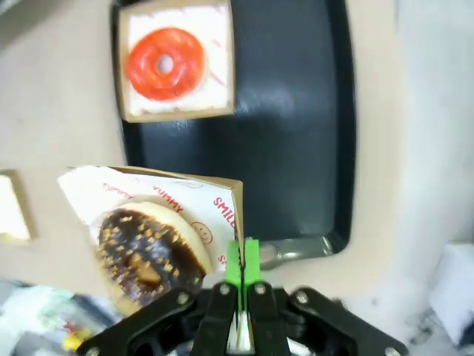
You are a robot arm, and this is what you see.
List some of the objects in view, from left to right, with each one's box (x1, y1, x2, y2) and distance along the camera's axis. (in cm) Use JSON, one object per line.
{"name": "chocolate donut", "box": [99, 202, 212, 306], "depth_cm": 15.3}
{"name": "black tray", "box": [122, 0, 356, 254], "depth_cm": 32.5}
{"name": "red donut", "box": [126, 27, 205, 101], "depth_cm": 27.3}

